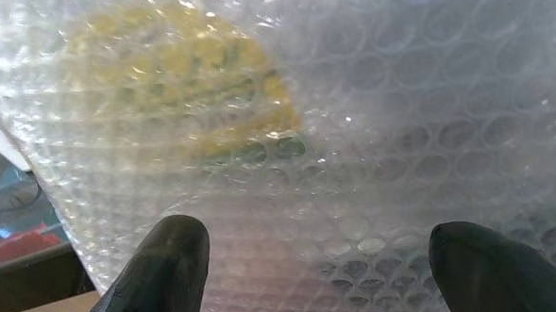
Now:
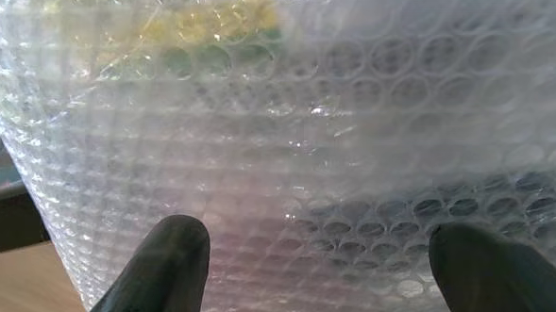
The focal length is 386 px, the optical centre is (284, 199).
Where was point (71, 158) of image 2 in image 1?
hidden
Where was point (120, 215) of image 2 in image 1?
hidden
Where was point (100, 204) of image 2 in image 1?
hidden
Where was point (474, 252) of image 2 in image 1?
on the gripper
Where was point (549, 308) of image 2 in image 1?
on the gripper
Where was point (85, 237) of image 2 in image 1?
out of view
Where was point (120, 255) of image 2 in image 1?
out of view
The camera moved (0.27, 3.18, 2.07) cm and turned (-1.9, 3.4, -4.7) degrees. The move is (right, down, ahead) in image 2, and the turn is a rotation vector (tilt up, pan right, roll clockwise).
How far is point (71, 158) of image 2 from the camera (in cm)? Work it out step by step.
In image 1: hidden, so can't triangulate
Depth ≈ 13.3 cm
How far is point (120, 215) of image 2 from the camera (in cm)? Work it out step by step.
In image 1: hidden, so can't triangulate
Depth ≈ 14.4 cm
